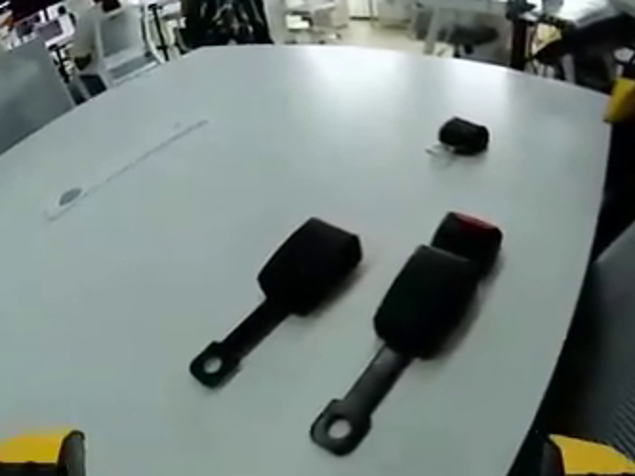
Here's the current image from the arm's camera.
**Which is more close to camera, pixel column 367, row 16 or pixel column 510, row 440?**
pixel column 510, row 440

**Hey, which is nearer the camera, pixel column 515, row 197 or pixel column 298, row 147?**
pixel column 515, row 197

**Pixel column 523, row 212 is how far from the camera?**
roughly 34.8 cm

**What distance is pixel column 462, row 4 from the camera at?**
roughly 184.4 cm

